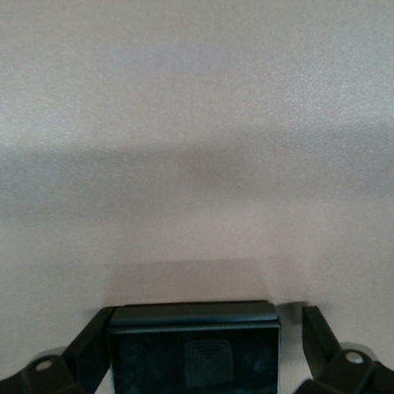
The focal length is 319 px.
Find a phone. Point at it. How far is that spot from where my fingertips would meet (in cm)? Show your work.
Where the fingertips would meet: at (211, 314), depth ≈ 16.4 cm
Phone: at (195, 349), depth ≈ 13.0 cm
Forward = object depth − fingertip depth = 13.0 − 16.4 = -3.4 cm
Right of the fingertips ≈ -0.4 cm
Down from the fingertips ≈ 0.2 cm
Distance = √(forward² + right² + down²) = √((-3.4)² + (-0.4)² + 0.2²) = 3.4 cm
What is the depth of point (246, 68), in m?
0.126
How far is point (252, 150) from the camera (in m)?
0.132
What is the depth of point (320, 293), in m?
0.145
